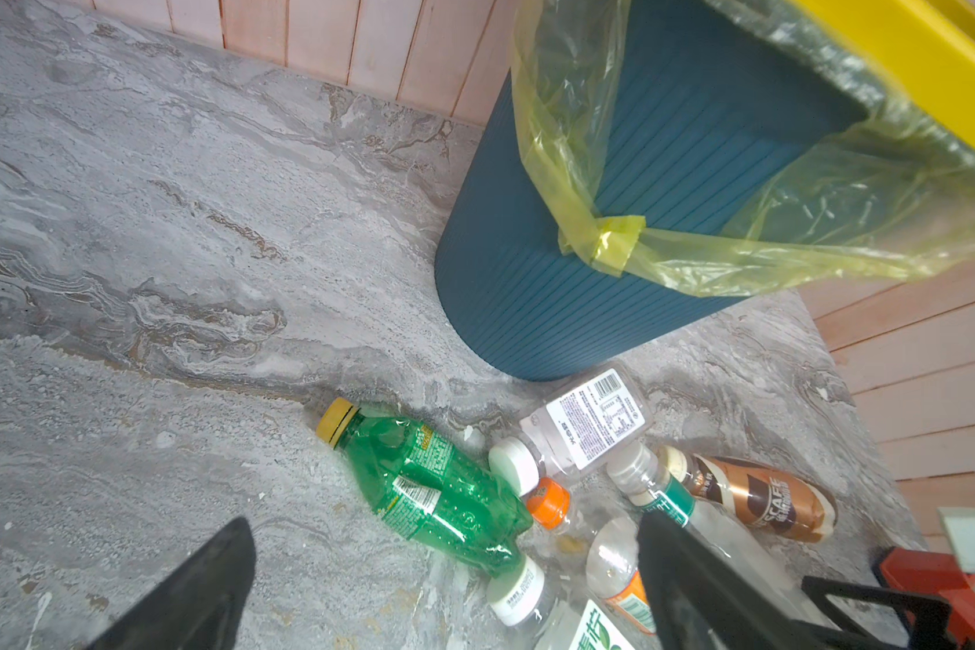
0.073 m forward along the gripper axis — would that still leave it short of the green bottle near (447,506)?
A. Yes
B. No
A
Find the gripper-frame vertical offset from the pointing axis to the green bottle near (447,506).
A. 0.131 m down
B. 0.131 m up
A
